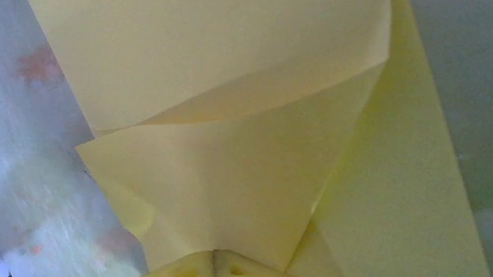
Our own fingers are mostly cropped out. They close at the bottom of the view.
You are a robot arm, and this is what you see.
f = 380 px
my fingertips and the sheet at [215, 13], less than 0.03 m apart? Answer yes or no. No
